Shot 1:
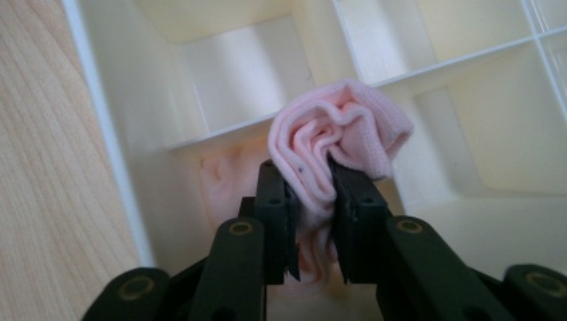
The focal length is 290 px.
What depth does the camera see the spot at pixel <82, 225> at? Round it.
5 inches
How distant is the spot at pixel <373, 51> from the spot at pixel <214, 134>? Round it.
4 inches
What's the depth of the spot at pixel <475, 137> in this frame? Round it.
5 inches
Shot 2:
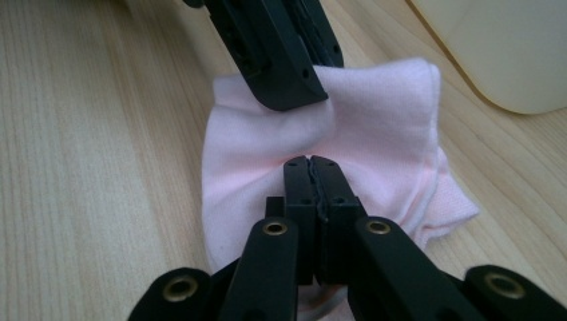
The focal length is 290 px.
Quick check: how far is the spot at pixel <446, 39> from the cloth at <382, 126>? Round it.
4 inches
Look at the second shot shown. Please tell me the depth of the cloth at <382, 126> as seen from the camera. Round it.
4 inches
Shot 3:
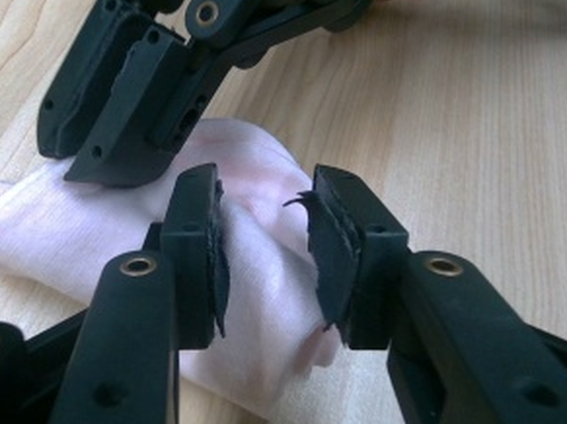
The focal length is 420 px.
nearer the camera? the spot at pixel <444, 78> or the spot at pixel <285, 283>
the spot at pixel <285, 283>
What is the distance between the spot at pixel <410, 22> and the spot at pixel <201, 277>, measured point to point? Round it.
7 inches
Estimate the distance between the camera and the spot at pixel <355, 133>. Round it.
6 inches
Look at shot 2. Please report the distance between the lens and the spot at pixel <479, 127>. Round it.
6 inches
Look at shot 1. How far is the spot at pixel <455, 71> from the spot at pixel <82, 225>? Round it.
7 inches
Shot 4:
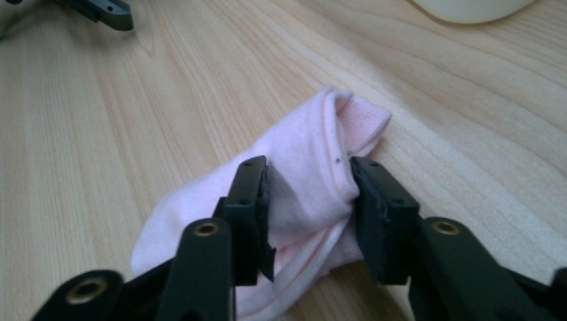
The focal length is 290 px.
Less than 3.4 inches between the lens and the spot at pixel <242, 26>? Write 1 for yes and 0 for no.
0
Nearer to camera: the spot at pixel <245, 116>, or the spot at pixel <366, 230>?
the spot at pixel <366, 230>
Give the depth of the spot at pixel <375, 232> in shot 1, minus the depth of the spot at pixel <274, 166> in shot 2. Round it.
-1 inch
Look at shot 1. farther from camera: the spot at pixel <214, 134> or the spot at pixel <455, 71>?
the spot at pixel <455, 71>
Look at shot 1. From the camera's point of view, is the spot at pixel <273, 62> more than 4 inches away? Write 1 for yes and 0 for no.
1
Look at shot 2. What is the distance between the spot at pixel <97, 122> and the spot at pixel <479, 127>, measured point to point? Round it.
7 inches
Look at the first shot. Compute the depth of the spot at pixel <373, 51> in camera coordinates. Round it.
6 inches
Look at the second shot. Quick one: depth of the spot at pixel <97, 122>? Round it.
5 inches
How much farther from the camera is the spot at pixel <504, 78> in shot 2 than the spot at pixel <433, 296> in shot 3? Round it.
3 inches
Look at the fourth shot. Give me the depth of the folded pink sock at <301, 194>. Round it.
3 inches
